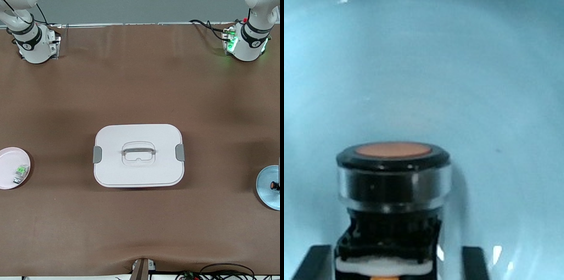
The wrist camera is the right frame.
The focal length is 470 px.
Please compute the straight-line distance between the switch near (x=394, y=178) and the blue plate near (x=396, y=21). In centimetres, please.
About 5.3 centimetres.

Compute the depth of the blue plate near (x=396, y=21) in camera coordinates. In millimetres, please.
Maybe 151 millimetres.

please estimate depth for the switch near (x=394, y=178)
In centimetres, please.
The camera is 13.0 centimetres from the switch near (x=394, y=178).

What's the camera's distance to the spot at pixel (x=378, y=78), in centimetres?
Looks like 15.7 centimetres.

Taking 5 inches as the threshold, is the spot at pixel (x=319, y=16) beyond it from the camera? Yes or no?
Yes.

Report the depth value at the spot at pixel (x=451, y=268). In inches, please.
It's roughly 6.6 inches from the lens.

